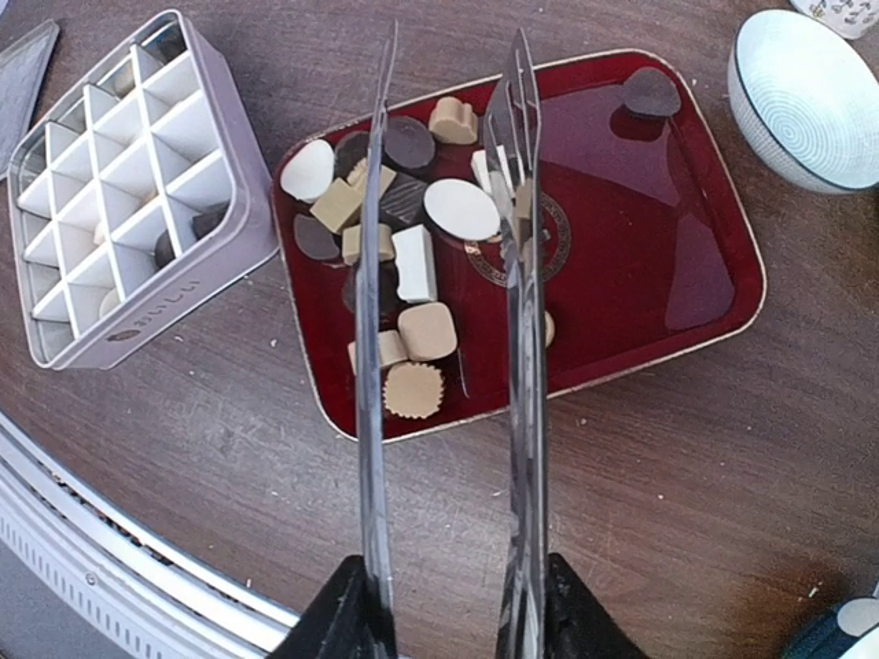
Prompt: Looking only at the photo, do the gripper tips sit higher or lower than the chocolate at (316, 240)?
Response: In the photo, the gripper tips appear lower than the chocolate at (316, 240).

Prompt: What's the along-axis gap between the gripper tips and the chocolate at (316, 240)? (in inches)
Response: 6.7 inches ahead.

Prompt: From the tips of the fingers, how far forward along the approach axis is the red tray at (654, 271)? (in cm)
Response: 15.8 centimetres in the pointing direction.

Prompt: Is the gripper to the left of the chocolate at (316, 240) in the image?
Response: no

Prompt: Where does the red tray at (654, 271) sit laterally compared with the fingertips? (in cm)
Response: 10.7 centimetres right, more or less.

